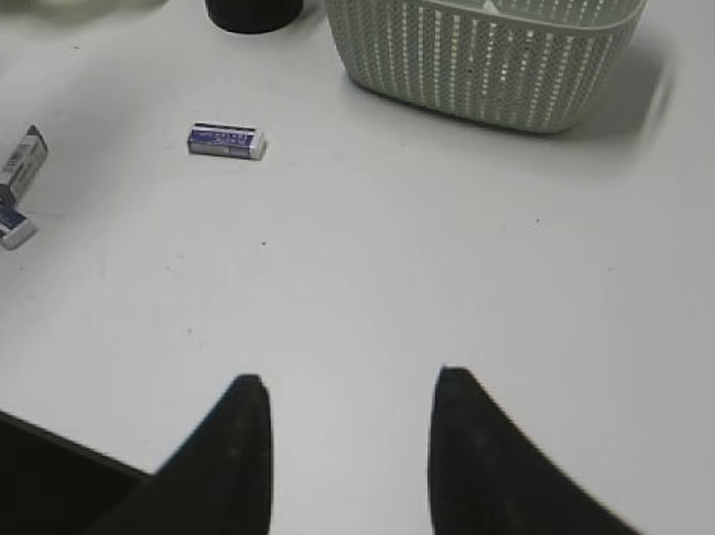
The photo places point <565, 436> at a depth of 0.36 meters.
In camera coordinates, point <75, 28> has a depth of 0.59 meters.
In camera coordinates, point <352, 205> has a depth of 0.46 meters.
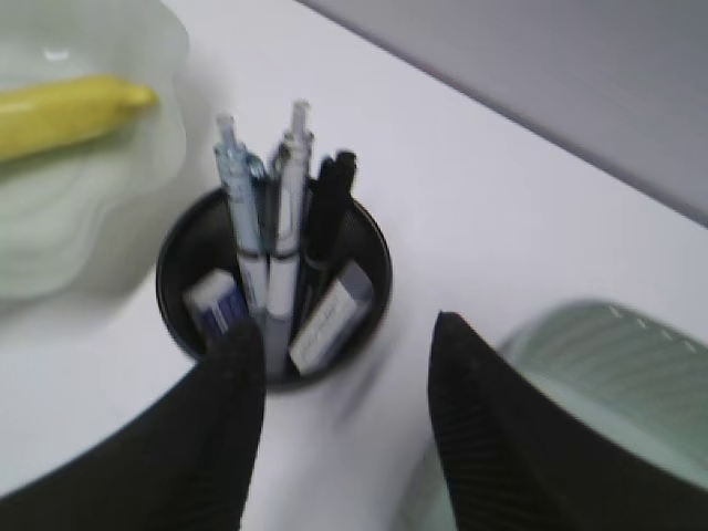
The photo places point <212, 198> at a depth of 0.19 meters.
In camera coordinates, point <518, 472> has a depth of 0.07 meters.
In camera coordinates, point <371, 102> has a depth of 0.33 meters.
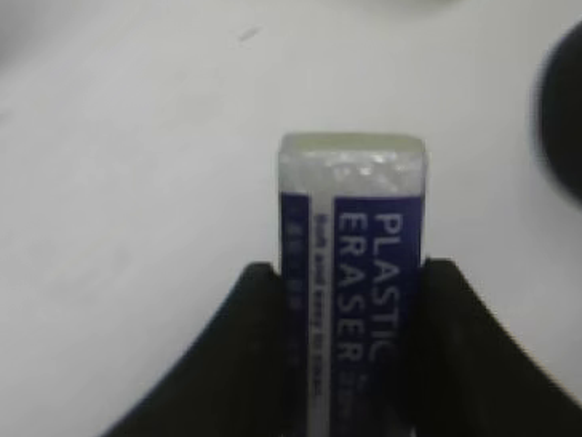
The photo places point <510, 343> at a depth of 0.09 meters.
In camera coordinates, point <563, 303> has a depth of 0.27 meters.
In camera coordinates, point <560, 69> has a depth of 0.25 meters.
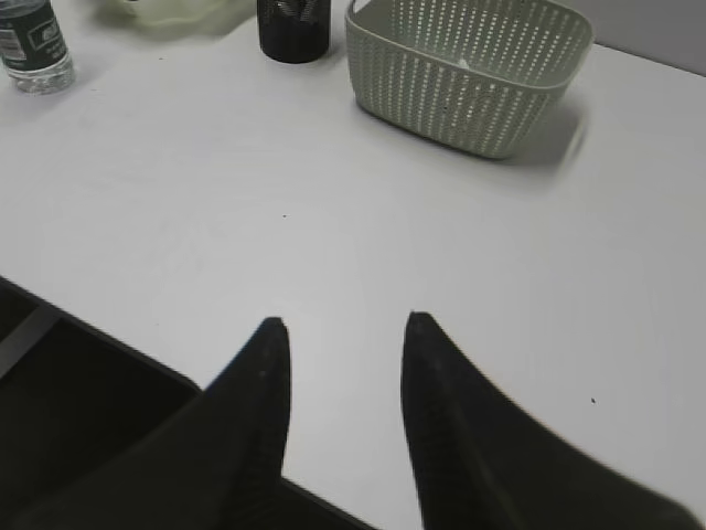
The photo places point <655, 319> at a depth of 0.40 meters.
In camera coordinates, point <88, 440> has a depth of 1.01 meters.
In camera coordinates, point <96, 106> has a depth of 0.51 meters.
